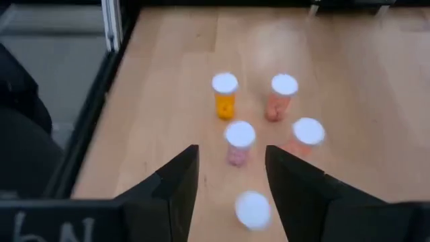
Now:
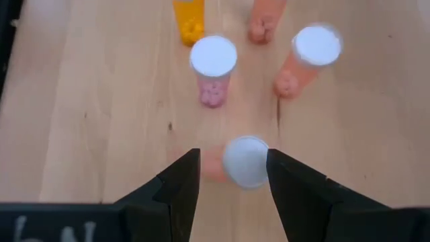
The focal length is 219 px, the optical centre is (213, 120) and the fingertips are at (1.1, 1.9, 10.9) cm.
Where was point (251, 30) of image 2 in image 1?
[267, 112]
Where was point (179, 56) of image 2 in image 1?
[215, 124]
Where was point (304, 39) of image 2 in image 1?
[299, 127]
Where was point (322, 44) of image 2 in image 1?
[312, 131]
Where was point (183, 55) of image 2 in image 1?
[218, 124]
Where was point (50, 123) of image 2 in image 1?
[121, 168]
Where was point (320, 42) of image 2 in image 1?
[310, 130]
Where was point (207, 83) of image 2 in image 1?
[234, 148]
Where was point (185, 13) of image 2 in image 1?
[222, 101]
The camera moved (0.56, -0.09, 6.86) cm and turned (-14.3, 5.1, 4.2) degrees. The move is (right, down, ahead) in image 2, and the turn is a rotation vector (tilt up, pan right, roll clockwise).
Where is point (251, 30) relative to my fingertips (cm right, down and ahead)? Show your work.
In image 1: (267, 112)
Lens distortion: small
With the camera's turn undone = (267, 112) rotated by (14.3, -5.1, -4.2) degrees = (246, 53)
Disparity in y = 53 - 30 = 23 px
Pixels from centre = 53 - 120 = -67 px
Depth = (focal length * move down - pixels from centre * move ahead) / disparity = (219 * (-0.09) - (-67) * 6.86) / 23 = (-19.71 - (-459.62)) / 23 = 439.91 / 23 = 19.1 cm
Right of the camera = (x - centre x) * depth / focal length = (251 - 213) * 19.1 / 219 = 3.3 cm
Down from the camera = (y - centre y) * depth / focal length = (30 - 120) * 19.1 / 219 = -7.8 cm
From the fingertips = (right, down, depth) - fingertips = (3.3, -7.8, 19.1) - (1.1, 1.9, 10.9) = (2.2, -9.7, 8.2) cm
Between the fingers? no
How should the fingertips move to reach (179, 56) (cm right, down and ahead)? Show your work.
In image 1: (215, 124)
Lens distortion: small
With the camera's turn undone = (215, 124) rotated by (14.3, -5.1, -4.2) degrees = (193, 69)
Disparity in x = 193 - 179 = 14 px
Pixels from centre = 193 - 213 = -20 px
Depth = (focal length * move right - pixels from centre * move ahead) / disparity = (219 * 0.56 - (-20) * 6.86) / 14 = (122.64 - (-137.2)) / 14 = 259.84 / 14 = 18.6 cm
Right of the camera = (x - centre x) * depth / focal length = (179 - 213) * 18.6 / 219 = -2.9 cm
Down from the camera = (y - centre y) * depth / focal length = (56 - 120) * 18.6 / 219 = -5.4 cm
From the fingertips = (right, down, depth) - fingertips = (-2.9, -5.4, 18.6) - (1.1, 1.9, 10.9) = (-4.0, -7.3, 7.7) cm
Between the fingers? no
